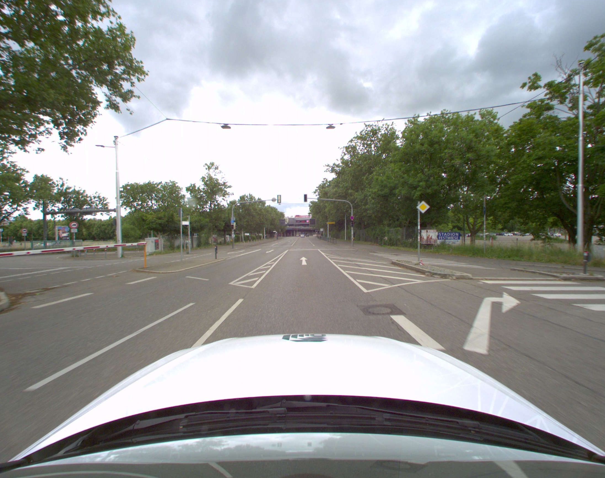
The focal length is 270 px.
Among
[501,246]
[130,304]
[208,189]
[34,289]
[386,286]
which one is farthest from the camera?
[208,189]

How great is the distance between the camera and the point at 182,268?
12908 mm

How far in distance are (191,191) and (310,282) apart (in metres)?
31.0

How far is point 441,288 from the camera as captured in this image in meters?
7.60

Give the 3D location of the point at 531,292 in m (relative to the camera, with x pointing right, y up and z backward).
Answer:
(6.15, -1.43, -7.26)

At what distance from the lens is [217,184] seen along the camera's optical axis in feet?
119

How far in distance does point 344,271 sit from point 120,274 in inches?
381

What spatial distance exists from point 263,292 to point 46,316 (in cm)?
455

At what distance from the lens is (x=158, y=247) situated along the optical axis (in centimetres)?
2443

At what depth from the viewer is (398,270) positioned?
11.4 metres

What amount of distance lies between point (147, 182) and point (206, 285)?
60.3m

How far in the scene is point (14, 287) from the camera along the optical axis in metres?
9.21

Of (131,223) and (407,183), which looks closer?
(407,183)

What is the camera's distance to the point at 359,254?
2069 cm

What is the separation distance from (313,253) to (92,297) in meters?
16.6

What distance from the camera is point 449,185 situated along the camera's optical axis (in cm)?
2290

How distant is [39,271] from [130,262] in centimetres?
423

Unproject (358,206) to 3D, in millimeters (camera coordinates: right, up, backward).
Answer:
(7875, 4631, -38026)

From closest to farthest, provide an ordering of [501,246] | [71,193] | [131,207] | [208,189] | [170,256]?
[501,246] → [170,256] → [208,189] → [71,193] → [131,207]

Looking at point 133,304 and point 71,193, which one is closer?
point 133,304

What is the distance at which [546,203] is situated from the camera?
19647 mm

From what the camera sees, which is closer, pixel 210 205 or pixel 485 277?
pixel 485 277

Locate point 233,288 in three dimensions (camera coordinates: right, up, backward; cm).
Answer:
(-204, -144, -789)
